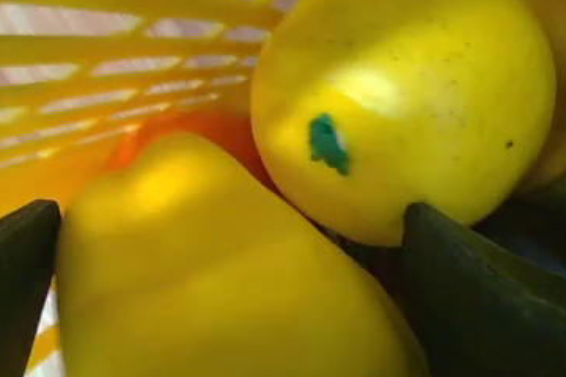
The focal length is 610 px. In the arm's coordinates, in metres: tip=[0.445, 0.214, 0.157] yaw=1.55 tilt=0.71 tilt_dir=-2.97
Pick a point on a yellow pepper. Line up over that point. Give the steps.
Yellow pepper: at (213, 347)
Where the gripper would land: (229, 219)
Offset right in the picture ≈ 0.004 m
Offset up in the picture ≈ -0.015 m
Picture right, in the arm's axes = (cos(yaw), sin(yaw)) = (cos(1.55), sin(1.55)) = (0.021, 1.000)
Picture up, in the arm's axes = (-sin(yaw), cos(yaw)) = (-1.000, 0.021)
Move = offset right × picture right + offset up × picture up = 0.004 × (0.021, 1.000) + (-0.015) × (-1.000, 0.021) = (0.015, 0.004) m
New position = tip + move = (0.445, 0.214) + (0.015, 0.004) = (0.460, 0.218) m
Length of the move = √(0.015² + 0.004²) = 0.016 m
Lined up before the move (within 0.02 m)? 0.016 < 0.02, so yes
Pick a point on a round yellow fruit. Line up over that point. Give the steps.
Round yellow fruit: at (411, 88)
Where the gripper would land: (229, 219)
Offset right in the picture ≈ 0.041 m
Offset up in the picture ≈ 0.032 m
Picture right, in the arm's axes = (cos(yaw), sin(yaw)) = (cos(1.55), sin(1.55)) = (0.021, 1.000)
Picture up, in the arm's axes = (-sin(yaw), cos(yaw)) = (-1.000, 0.021)
Move = offset right × picture right + offset up × picture up = 0.041 × (0.021, 1.000) + 0.032 × (-1.000, 0.021) = (-0.031, 0.042) m
New position = tip + move = (0.445, 0.214) + (-0.031, 0.042) = (0.414, 0.256) m
Length of the move = √((-0.031)² + 0.042²) = 0.052 m
Lined up before the move (within 0.02 m)? 0.052 ≥ 0.02, so no
